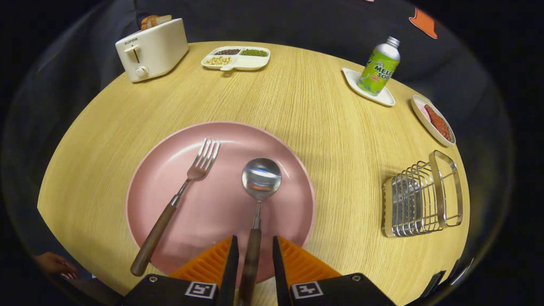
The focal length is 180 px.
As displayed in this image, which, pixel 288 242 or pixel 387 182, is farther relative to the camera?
pixel 387 182

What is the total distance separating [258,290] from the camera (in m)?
0.13

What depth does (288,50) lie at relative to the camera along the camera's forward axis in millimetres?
477

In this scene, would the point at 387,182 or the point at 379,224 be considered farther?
the point at 387,182

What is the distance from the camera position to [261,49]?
1.369ft

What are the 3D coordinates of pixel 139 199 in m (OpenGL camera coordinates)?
(-0.155, -0.060, -0.156)

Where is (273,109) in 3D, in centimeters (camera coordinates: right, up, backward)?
(0.3, 8.4, -28.7)

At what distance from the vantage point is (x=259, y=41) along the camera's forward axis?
22.10 inches

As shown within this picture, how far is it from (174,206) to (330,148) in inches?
8.81

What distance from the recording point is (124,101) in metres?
0.28

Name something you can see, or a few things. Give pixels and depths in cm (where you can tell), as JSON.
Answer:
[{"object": "spoon", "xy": [259, 196], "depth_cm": 17.9}, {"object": "plate", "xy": [224, 201], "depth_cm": 18.5}, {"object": "holder", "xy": [421, 197]}]

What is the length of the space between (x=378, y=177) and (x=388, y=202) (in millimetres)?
53

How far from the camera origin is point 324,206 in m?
0.20

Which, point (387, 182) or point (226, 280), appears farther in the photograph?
point (387, 182)

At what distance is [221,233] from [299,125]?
20.7 centimetres

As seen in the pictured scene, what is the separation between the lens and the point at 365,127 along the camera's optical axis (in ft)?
0.96

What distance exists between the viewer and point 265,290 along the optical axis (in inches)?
5.27

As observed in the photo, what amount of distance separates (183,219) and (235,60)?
0.39 m
